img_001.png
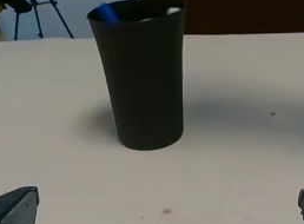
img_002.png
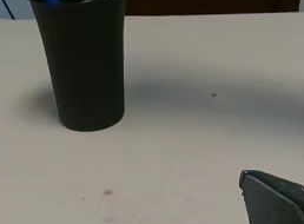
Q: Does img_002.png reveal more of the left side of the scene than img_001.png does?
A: no
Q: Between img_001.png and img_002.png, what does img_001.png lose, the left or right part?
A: right
